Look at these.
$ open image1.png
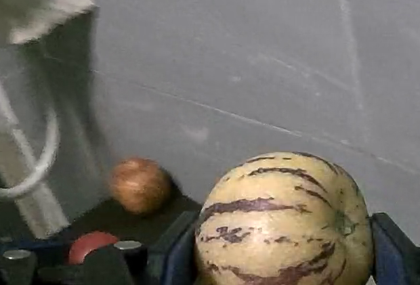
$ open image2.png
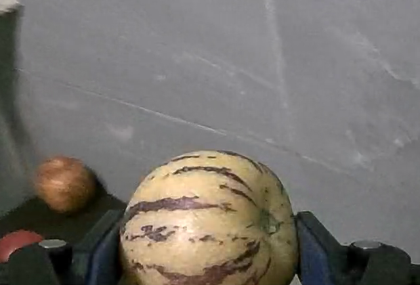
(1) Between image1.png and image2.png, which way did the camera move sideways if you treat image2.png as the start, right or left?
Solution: Left
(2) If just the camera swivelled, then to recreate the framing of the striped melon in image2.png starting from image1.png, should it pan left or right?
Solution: Right
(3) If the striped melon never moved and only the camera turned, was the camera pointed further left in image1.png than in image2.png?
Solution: Yes
